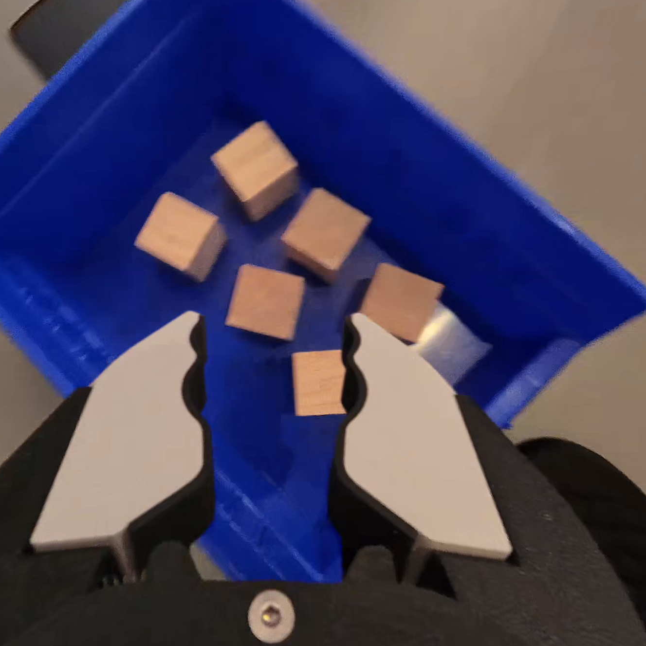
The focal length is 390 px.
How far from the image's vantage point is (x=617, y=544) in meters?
0.253

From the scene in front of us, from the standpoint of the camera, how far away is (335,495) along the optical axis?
0.240ft

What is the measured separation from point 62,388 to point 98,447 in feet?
0.425

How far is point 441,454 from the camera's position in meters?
0.079

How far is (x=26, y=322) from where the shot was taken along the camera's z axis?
18.5cm

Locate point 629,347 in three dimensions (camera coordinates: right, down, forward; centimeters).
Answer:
(19.8, 1.8, 28.6)

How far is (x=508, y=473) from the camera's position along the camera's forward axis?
7.7 cm

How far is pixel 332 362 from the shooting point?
23.8 centimetres

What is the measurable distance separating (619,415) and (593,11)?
281 millimetres

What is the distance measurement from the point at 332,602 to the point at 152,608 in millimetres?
23

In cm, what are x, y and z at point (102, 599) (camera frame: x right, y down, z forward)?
(-2.9, 3.6, 4.6)

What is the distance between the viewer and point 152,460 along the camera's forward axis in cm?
6.9

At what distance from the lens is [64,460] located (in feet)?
0.219

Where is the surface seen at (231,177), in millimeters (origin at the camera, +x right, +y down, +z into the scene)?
(-61, -92, 250)

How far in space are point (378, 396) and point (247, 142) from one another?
0.216 metres

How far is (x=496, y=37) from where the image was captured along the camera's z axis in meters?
0.310
